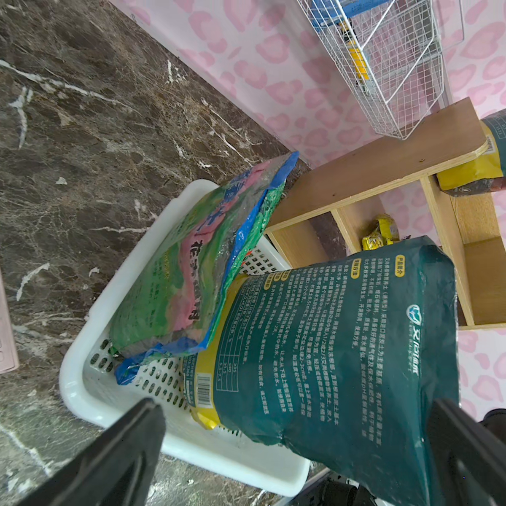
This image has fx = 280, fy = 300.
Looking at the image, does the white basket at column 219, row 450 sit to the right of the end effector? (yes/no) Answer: no
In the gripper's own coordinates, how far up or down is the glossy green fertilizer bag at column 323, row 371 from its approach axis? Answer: 94 mm down
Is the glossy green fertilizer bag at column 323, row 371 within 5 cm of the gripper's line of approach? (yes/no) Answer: no
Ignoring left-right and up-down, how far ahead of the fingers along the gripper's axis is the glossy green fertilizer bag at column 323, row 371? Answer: about 99 mm
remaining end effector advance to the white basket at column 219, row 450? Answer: about 122 mm
